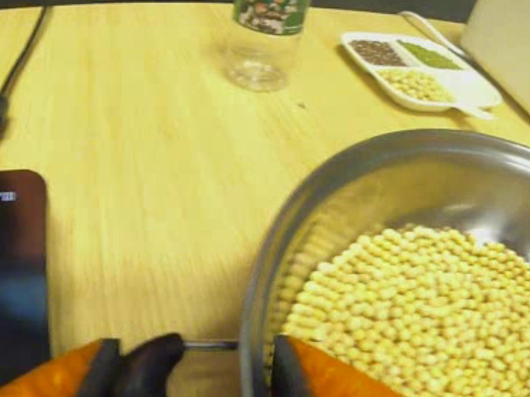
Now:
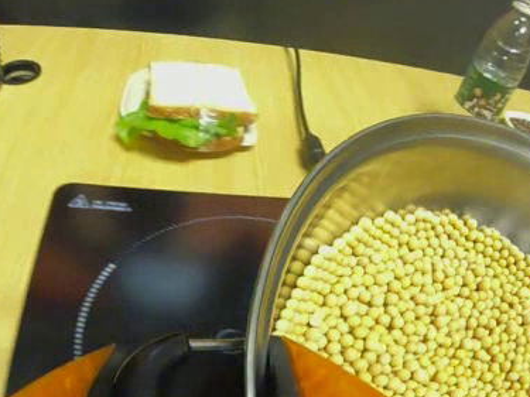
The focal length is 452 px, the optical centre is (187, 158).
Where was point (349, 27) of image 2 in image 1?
out of view
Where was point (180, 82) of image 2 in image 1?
out of view
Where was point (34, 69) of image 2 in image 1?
out of view
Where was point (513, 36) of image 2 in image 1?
out of view
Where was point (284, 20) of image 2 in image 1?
out of view
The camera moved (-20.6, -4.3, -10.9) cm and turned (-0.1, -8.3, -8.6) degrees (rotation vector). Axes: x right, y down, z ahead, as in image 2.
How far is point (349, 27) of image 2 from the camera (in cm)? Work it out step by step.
Match in image 1: out of view, so can't triangulate
Depth by eye ~ 66.8 cm
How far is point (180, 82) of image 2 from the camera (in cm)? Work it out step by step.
Match in image 1: out of view, so can't triangulate
Depth by eye ~ 44.1 cm
